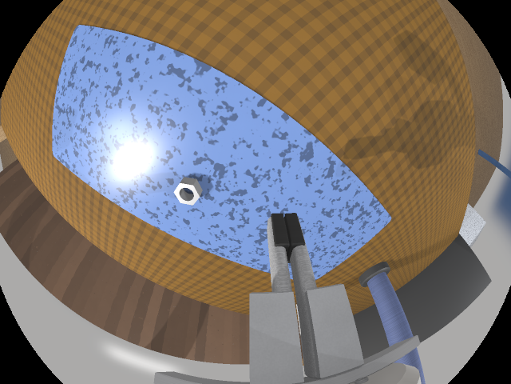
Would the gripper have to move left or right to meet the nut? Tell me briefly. Hmm, left.
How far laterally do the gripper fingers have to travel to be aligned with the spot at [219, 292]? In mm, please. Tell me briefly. 96 mm to the left.
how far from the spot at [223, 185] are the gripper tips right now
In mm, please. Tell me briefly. Roughly 92 mm.
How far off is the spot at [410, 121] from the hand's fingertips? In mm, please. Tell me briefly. It's 215 mm.
